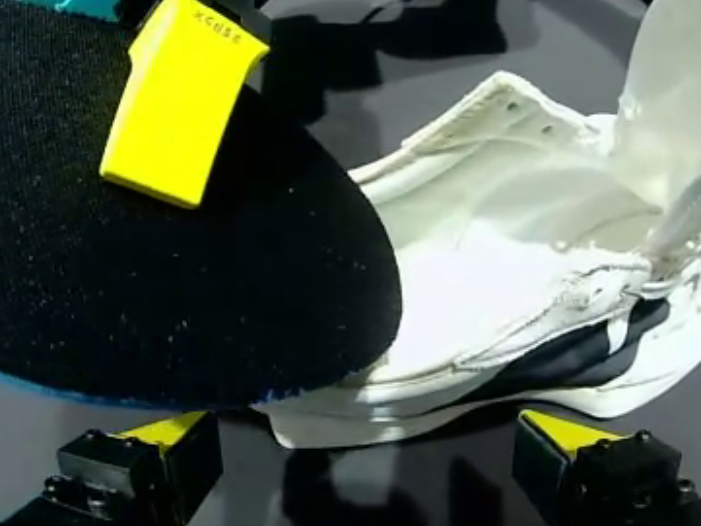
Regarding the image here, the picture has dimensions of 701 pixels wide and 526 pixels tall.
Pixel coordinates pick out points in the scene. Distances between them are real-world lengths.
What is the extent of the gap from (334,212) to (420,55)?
0.271 metres

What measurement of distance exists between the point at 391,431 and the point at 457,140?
0.405 feet

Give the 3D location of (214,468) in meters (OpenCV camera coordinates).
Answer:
(-0.041, 0.059, 0.104)

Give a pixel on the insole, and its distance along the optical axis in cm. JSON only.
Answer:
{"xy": [72, 233], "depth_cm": 5.4}

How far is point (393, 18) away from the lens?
35.7cm

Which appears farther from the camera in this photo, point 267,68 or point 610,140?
point 267,68

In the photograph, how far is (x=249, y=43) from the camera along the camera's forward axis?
75 millimetres

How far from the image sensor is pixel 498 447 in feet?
0.543

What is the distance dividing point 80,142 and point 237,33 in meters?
0.038

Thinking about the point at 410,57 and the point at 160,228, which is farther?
the point at 410,57

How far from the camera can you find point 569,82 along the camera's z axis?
0.912 ft

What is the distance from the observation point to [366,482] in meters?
0.168

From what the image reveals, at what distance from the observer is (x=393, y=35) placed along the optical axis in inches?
13.33

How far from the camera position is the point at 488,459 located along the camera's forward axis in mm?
164

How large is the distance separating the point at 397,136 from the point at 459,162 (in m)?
0.146

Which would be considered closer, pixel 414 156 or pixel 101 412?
pixel 414 156

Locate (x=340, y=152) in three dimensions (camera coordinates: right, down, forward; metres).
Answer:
(-0.007, -0.074, 0.268)

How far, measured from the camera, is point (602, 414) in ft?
0.499

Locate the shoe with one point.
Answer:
(556, 253)
